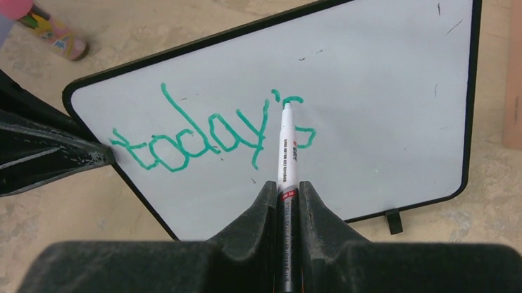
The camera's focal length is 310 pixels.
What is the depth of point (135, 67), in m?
0.212
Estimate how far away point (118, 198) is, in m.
0.399
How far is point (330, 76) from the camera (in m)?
0.221
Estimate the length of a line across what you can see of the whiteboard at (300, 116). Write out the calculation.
Real span ≈ 29.2 cm
Edge pixels: (116, 159), (474, 77)
Span in the image = sqrt((474 - 116)^2 + (159 - 77)^2) = 367 px
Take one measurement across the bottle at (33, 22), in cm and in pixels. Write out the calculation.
Real span ≈ 3.6 cm
Edge pixels: (28, 30), (43, 9)
Span in the image = sqrt((43 - 28)^2 + (30 - 9)^2) = 26 px
